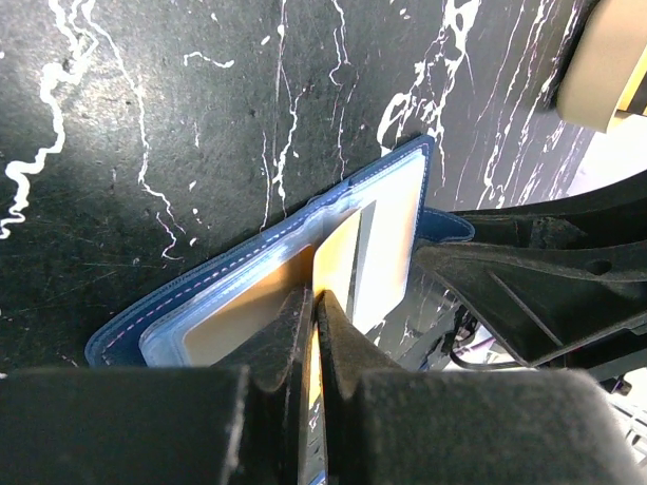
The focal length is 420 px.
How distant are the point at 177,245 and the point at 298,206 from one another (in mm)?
45

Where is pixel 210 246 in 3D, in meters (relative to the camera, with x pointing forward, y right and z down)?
(0.118, -0.032, 0.001)

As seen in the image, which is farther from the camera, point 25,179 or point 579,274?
point 579,274

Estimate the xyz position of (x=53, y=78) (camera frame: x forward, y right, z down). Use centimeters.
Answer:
(7.1, -4.7, -2.9)

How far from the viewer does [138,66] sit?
0.266ft

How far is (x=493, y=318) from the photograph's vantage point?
209 mm

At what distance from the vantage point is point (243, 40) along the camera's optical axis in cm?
9.6

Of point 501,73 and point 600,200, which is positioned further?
point 501,73

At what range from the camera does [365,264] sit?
180 mm

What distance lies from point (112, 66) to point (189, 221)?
1.65 inches

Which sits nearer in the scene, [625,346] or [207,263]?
[207,263]

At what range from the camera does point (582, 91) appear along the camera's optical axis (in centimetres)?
30.0

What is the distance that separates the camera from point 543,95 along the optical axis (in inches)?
11.72

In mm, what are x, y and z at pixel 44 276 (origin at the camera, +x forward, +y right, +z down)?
(86, -59, 7)

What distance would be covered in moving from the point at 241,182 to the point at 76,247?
4.5 centimetres

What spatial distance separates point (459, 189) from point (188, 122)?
19.6cm

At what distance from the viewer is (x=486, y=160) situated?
267mm

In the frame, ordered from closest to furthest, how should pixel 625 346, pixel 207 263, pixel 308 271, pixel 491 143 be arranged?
1. pixel 207 263
2. pixel 308 271
3. pixel 625 346
4. pixel 491 143

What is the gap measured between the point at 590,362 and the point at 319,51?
186 mm

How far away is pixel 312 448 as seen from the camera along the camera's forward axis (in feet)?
0.896

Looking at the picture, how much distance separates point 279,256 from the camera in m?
0.134

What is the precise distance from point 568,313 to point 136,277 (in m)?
0.183

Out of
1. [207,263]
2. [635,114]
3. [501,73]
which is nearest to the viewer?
[207,263]
